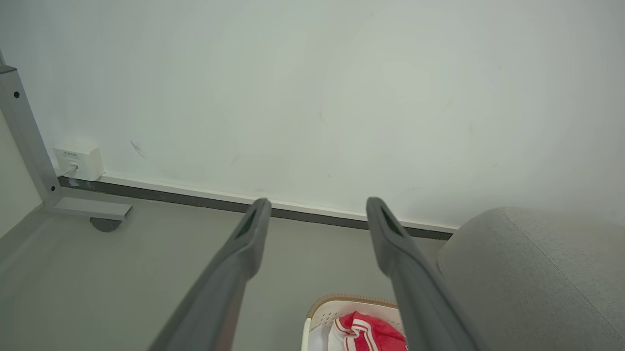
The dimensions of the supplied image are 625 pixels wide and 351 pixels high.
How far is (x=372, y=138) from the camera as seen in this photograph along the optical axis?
657 millimetres

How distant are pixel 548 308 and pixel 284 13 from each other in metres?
0.739

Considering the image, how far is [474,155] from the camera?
706 millimetres

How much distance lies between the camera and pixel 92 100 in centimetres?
55.2

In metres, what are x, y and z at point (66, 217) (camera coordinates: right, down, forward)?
(-0.649, 0.081, 0.596)

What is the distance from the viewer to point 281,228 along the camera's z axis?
2.492 ft

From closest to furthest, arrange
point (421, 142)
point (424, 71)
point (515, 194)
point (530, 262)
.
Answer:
point (530, 262) → point (424, 71) → point (421, 142) → point (515, 194)

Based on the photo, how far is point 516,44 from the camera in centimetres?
53.9

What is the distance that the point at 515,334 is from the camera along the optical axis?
16.48 inches

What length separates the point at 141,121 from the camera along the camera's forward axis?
0.590 metres

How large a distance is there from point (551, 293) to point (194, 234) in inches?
31.35

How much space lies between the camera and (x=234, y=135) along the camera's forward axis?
0.628 m

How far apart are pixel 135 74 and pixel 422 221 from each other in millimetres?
940

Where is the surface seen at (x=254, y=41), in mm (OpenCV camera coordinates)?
(-128, -316, 510)

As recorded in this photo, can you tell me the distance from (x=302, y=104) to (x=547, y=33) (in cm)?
60.7

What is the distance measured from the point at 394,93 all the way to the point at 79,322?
0.835 m

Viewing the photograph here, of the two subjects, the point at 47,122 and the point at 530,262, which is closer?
the point at 530,262

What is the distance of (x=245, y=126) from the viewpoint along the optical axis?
61.6 cm

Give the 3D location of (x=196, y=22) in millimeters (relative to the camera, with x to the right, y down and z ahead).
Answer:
(-244, -342, 483)

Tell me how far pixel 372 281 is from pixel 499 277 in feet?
1.007

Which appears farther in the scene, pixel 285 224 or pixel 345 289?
pixel 285 224

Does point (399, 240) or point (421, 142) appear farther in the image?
point (421, 142)

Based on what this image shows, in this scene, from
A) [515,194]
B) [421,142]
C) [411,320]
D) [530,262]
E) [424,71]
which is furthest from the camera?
[515,194]
